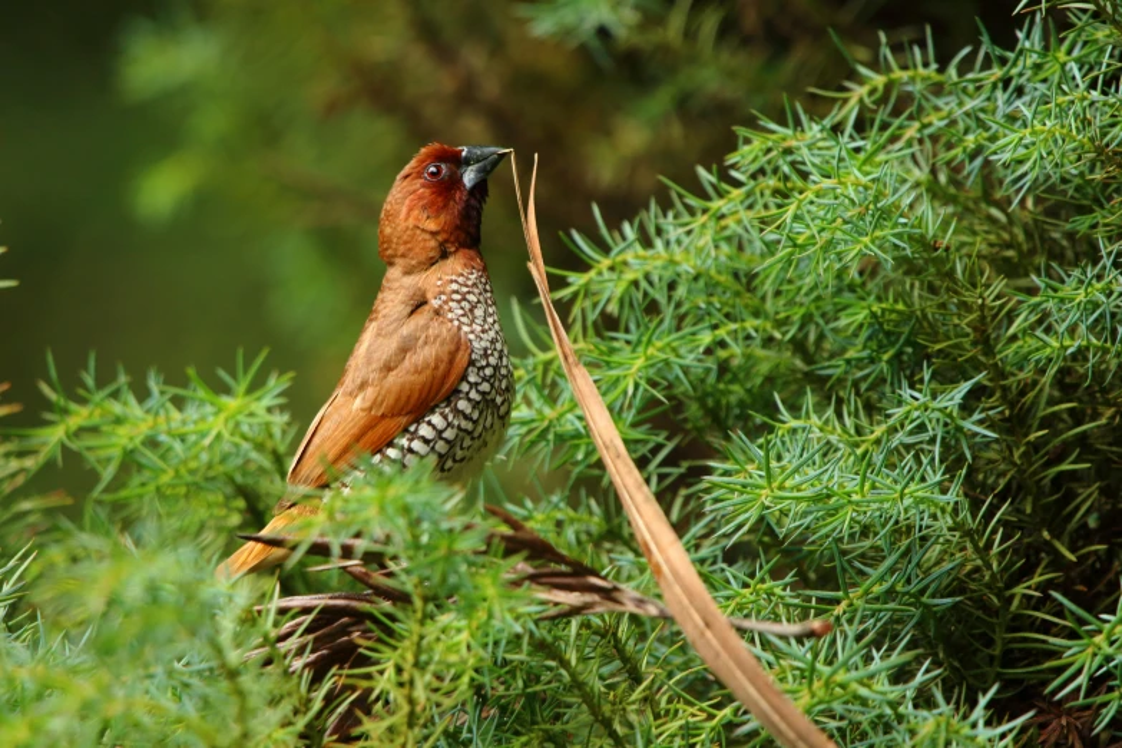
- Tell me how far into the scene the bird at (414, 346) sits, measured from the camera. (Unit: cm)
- 34.4 centimeters.
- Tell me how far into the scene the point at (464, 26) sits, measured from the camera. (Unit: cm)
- 44.0 centimeters.
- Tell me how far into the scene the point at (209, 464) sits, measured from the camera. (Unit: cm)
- 30.5 centimeters.
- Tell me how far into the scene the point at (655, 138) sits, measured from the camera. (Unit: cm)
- 41.7 centimeters.
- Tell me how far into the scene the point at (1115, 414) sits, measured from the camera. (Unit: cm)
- 26.4 centimeters.
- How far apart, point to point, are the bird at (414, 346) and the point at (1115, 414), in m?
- 0.144 meters.
